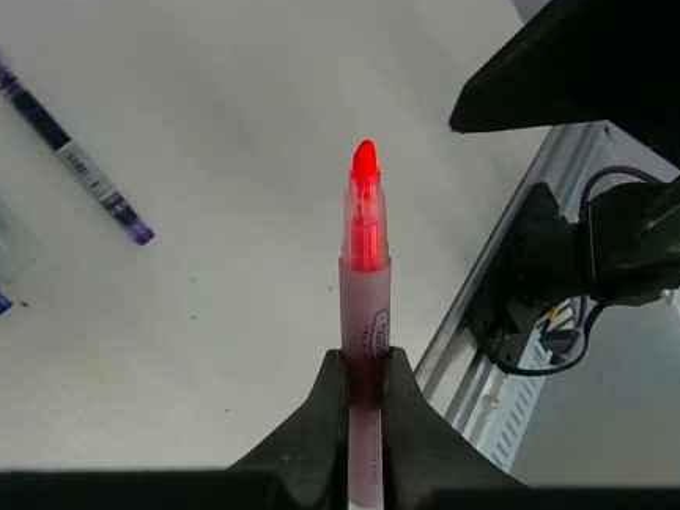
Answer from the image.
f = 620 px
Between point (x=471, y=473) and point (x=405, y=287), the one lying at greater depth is point (x=405, y=287).
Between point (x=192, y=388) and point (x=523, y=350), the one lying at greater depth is point (x=523, y=350).
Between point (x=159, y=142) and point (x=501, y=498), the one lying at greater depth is point (x=159, y=142).
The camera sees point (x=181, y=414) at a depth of 0.31 meters.
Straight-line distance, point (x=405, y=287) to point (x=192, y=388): 0.18 meters.
